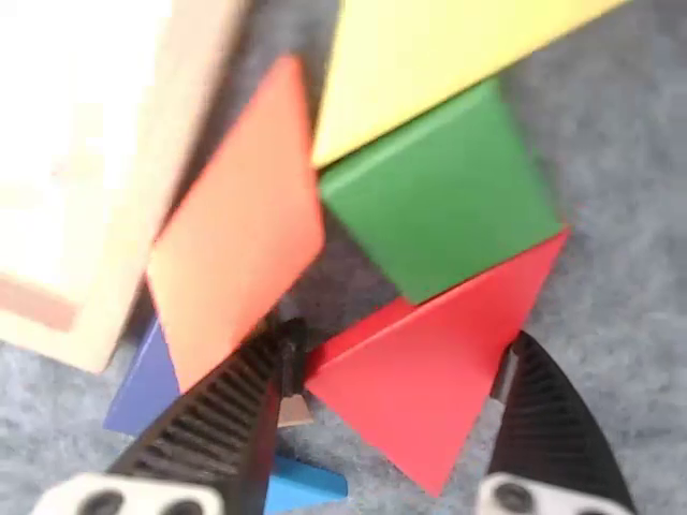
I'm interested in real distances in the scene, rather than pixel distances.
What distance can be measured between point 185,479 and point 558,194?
0.09 metres

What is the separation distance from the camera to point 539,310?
113mm

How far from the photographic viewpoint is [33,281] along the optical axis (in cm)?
11.4

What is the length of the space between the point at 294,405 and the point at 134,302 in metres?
0.05

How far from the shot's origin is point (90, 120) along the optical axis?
94 mm

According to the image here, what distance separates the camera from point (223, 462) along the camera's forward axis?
0.267ft

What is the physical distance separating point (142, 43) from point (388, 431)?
0.10 m

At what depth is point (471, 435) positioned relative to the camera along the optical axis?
0.445ft

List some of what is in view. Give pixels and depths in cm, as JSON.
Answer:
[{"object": "yellow triangle", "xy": [451, 55], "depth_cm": 7.4}, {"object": "red triangle", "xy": [430, 393], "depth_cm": 11.7}, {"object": "green square", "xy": [439, 204], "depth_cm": 8.8}]

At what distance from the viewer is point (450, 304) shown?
10.1 centimetres

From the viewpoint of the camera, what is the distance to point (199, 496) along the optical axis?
2.81 inches

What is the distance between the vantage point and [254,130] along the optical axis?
0.08 metres

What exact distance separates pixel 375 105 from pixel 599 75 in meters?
0.04

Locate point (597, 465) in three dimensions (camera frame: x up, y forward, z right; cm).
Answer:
(-3.5, 8.0, 4.2)

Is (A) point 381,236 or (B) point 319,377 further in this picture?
(B) point 319,377

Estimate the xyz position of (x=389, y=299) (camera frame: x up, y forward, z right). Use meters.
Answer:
(-0.011, 0.115, 0.012)

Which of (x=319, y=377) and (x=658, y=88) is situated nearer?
(x=658, y=88)

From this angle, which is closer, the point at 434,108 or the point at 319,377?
the point at 434,108
